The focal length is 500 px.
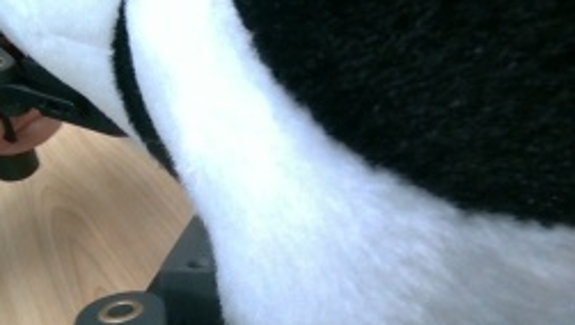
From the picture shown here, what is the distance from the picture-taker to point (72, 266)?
308 millimetres

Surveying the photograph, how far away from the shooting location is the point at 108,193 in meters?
0.342

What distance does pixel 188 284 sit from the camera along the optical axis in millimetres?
77

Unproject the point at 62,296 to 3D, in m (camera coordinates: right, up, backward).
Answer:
(-0.129, -0.078, -0.295)

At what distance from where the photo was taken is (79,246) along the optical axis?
318 mm

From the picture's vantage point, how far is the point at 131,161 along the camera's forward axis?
1.165 feet

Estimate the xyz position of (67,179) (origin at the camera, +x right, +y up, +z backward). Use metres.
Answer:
(-0.155, -0.013, -0.369)

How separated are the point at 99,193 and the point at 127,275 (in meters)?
0.081

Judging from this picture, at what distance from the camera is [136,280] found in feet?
0.923

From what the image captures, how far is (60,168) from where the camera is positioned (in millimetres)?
382

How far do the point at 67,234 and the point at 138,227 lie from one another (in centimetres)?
5.5

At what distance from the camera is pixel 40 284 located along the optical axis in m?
0.309

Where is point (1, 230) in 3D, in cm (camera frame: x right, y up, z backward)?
(-19.6, -4.7, -35.9)

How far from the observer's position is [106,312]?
0.071m
